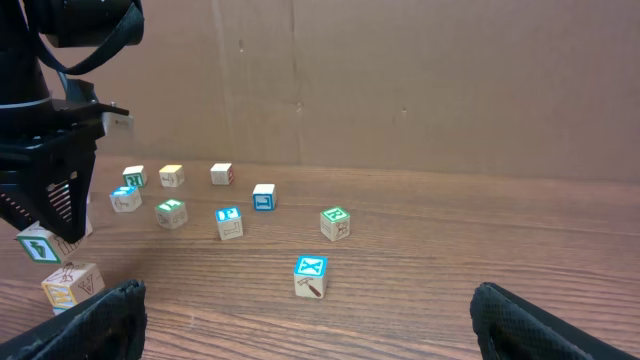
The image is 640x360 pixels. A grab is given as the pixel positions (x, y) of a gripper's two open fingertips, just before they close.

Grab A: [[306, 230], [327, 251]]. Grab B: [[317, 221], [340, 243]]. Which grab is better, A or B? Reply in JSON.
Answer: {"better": "B", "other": "misses"}

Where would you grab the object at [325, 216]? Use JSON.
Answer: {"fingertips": [[313, 229], [356, 229]]}

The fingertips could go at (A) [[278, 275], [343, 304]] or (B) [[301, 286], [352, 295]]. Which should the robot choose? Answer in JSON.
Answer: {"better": "A", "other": "finger_hits_object"}

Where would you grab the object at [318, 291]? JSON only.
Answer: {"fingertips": [[287, 280], [337, 287]]}

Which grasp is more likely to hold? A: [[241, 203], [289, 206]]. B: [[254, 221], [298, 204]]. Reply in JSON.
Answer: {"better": "A", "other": "misses"}

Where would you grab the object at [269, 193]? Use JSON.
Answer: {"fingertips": [[242, 210], [285, 195]]}

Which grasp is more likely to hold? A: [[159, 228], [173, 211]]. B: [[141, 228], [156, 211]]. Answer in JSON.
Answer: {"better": "A", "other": "misses"}

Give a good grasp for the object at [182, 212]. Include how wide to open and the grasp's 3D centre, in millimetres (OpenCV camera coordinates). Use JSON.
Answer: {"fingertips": [[150, 220], [195, 217]], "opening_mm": 64, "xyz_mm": [-208, 58, 466]}

